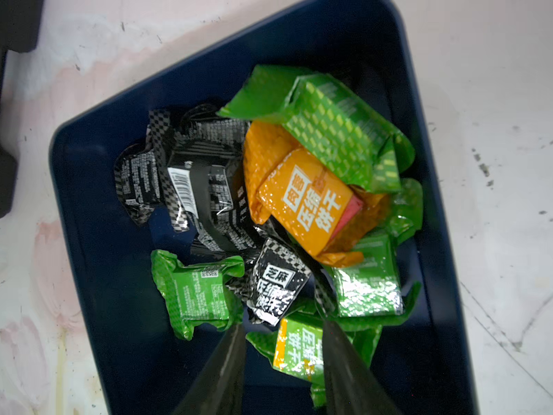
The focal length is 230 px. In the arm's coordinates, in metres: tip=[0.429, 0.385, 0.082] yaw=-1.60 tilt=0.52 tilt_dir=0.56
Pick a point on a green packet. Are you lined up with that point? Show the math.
Green packet: at (299, 350)
Spot straight below the gripper: (305, 291)
Gap right in the image ≈ -0.001 m
Gap up in the image ≈ -0.028 m
Image right, in the arm's axes = (cos(yaw), sin(yaw)) = (cos(-1.60), sin(-1.60)) = (-0.029, -1.000)
Image up, in the arm's axes = (-sin(yaw), cos(yaw)) = (1.000, -0.029)
Move = gap right × image right + gap up × image up = -0.001 × (-0.029, -1.000) + (-0.028) × (1.000, -0.029) = (-0.028, 0.002) m
New position = tip + move = (0.429, 0.385) + (-0.028, 0.002) = (0.401, 0.387) m
Length of the move = √((-0.028)² + 0.002²) = 0.028 m
Lined up (within 0.02 m)? 0.028 ≥ 0.02, so no
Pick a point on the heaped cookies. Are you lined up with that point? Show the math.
Heaped cookies: at (304, 201)
Spot straight below the gripper: (305, 291)
Gap right in the image ≈ 0.006 m
Gap up in the image ≈ 0.051 m
Image right, in the arm's axes = (cos(yaw), sin(yaw)) = (cos(-1.60), sin(-1.60)) = (-0.029, -1.000)
Image up, in the arm's axes = (-sin(yaw), cos(yaw)) = (1.000, -0.029)
Move = gap right × image right + gap up × image up = 0.006 × (-0.029, -1.000) + 0.051 × (1.000, -0.029) = (0.051, -0.007) m
New position = tip + move = (0.429, 0.385) + (0.051, -0.007) = (0.480, 0.378) m
Length of the move = √(0.051² + (-0.007)²) = 0.051 m
Lined up (within 0.02 m)? 0.051 ≥ 0.02, so no
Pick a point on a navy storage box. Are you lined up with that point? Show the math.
Navy storage box: at (96, 251)
Spot straight below the gripper: (305, 291)
Gap right in the image ≈ -0.124 m
Gap up in the image ≈ 0.020 m
Image right, in the arm's axes = (cos(yaw), sin(yaw)) = (cos(-1.60), sin(-1.60)) = (-0.029, -1.000)
Image up, in the arm's axes = (-sin(yaw), cos(yaw)) = (1.000, -0.029)
Move = gap right × image right + gap up × image up = -0.124 × (-0.029, -1.000) + 0.020 × (1.000, -0.029) = (0.024, 0.123) m
New position = tip + move = (0.429, 0.385) + (0.024, 0.123) = (0.453, 0.508) m
Length of the move = √(0.024² + 0.123²) = 0.125 m
Lined up (within 0.02 m)? 0.125 ≥ 0.02, so no
